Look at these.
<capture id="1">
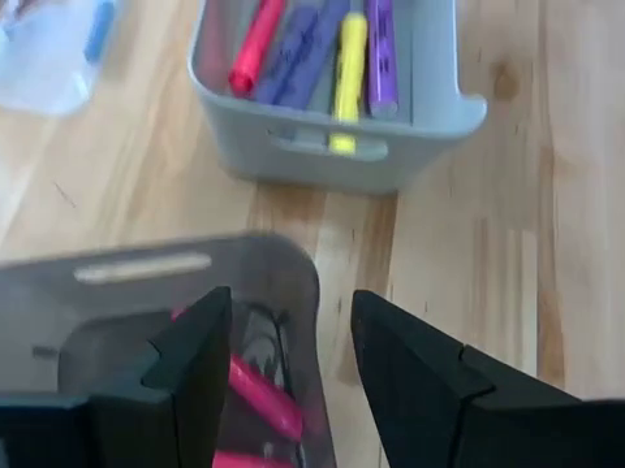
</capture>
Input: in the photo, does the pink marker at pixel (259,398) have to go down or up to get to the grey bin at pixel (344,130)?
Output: up
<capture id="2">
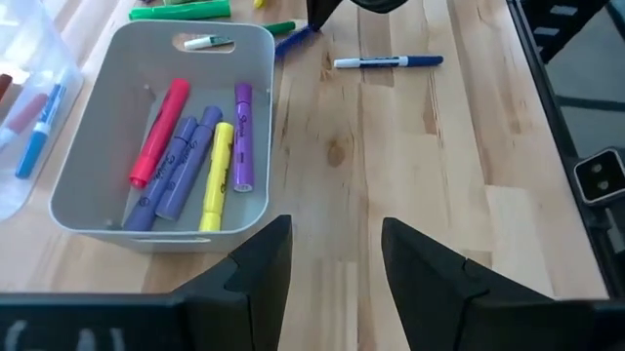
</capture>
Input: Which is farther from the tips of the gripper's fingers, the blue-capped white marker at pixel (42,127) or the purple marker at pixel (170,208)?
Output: blue-capped white marker
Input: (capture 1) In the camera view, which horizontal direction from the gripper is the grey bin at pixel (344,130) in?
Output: right
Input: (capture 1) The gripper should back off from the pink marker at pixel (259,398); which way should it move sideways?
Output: right
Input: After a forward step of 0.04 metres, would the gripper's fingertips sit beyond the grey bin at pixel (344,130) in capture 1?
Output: no
